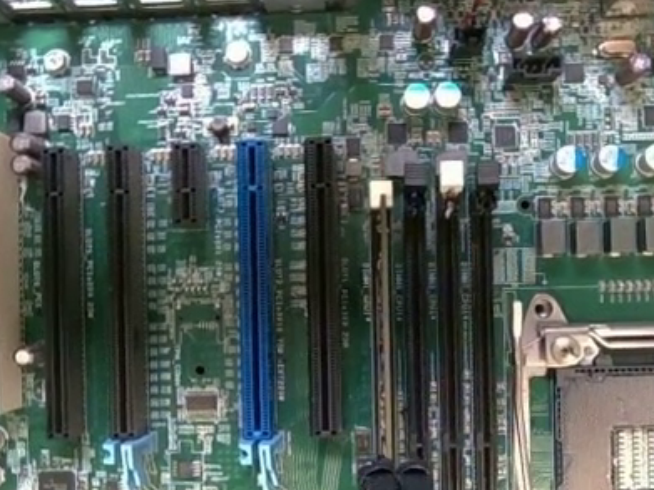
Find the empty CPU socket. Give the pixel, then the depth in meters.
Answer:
(639,438), 0.195 meters

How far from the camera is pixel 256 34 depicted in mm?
215

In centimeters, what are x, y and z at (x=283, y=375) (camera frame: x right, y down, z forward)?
(-1.4, 4.1, 20.5)

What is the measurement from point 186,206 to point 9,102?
7.0 cm

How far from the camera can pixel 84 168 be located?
214mm

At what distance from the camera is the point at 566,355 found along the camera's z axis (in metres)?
0.194

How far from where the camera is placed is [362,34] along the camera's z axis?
21.3 centimetres

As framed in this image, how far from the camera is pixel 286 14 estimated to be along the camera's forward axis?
216 millimetres

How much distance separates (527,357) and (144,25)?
0.524 ft

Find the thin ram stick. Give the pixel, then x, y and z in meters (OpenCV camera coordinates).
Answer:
(385, 330), at (0.018, 0.026, 0.200)

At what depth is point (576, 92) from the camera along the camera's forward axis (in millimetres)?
207

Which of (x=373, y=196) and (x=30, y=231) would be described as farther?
(x=30, y=231)

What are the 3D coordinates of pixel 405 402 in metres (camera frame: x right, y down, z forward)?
(0.024, 0.048, 0.198)

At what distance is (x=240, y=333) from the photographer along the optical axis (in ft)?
0.665

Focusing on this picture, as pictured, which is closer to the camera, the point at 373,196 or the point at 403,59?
the point at 373,196

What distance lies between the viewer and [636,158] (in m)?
0.202

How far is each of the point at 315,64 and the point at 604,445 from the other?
149 millimetres

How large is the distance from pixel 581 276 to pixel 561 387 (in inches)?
1.36
